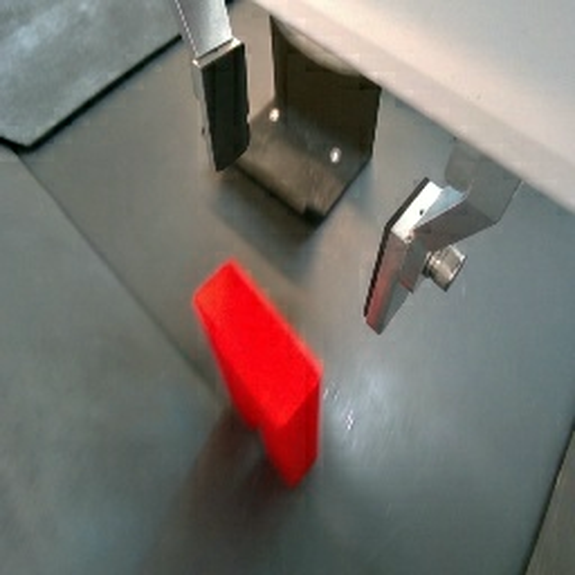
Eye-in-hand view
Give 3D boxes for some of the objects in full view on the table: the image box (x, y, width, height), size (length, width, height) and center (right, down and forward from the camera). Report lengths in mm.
- red block: [193, 261, 128, 224]; [65, 32, 103]; [-13, 46, 193] mm

